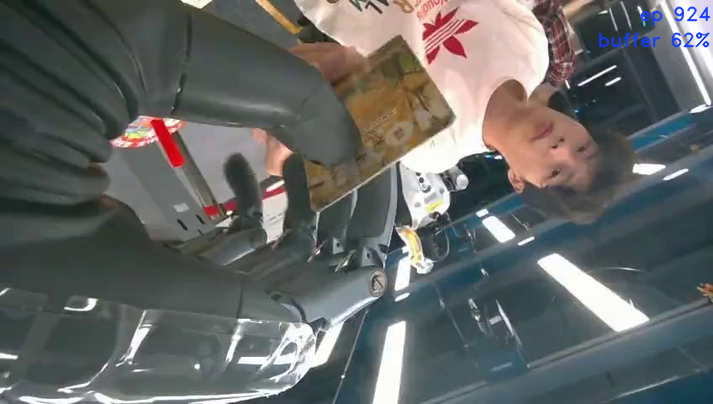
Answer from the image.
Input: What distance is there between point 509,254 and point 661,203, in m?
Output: approx 1.36 m
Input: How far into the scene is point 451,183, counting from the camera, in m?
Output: Close to 2.07 m.
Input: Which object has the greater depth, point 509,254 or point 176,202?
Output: Point 509,254 is the farther one.
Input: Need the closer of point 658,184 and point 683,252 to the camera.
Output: point 683,252
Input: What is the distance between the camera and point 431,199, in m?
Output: I'd say 1.94 m.
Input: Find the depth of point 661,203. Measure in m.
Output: Point 661,203 sits about 3.17 m away.
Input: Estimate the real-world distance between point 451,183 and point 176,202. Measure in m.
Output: Just about 1.43 m.
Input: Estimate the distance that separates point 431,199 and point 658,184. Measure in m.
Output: Around 2.60 m, point to point.
